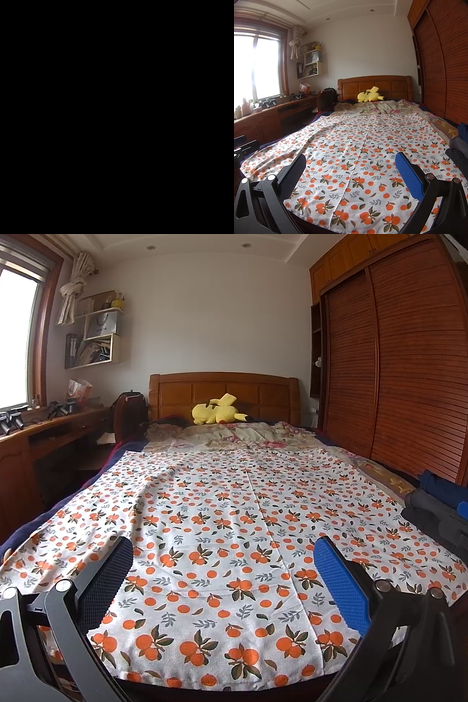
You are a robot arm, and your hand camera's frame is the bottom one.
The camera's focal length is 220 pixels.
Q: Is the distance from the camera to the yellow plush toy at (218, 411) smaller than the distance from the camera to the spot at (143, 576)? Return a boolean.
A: False
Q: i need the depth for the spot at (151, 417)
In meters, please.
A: 1.998 meters
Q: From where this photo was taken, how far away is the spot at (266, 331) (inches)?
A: 78.3 inches
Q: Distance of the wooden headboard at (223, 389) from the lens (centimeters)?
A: 204.9 centimeters
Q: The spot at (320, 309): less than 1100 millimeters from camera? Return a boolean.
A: False
